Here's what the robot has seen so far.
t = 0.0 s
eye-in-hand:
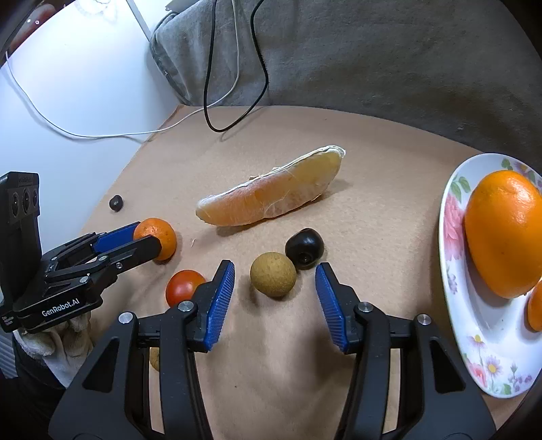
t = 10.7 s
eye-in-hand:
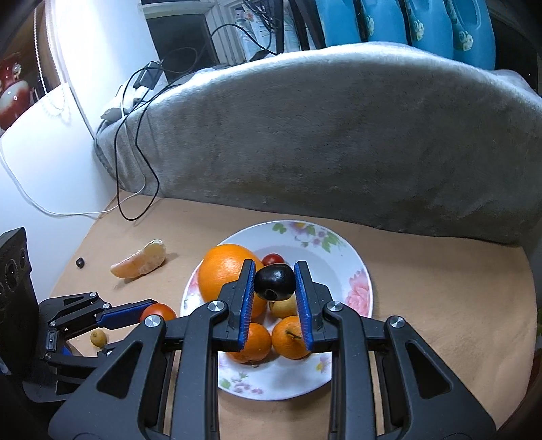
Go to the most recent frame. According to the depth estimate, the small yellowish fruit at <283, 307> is 6.3 inches from the camera.
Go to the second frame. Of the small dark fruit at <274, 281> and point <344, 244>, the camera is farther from point <344, 244>.
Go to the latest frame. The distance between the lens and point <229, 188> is 11.2 inches.
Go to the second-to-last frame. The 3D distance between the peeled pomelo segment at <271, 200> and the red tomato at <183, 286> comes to 3.3 inches.
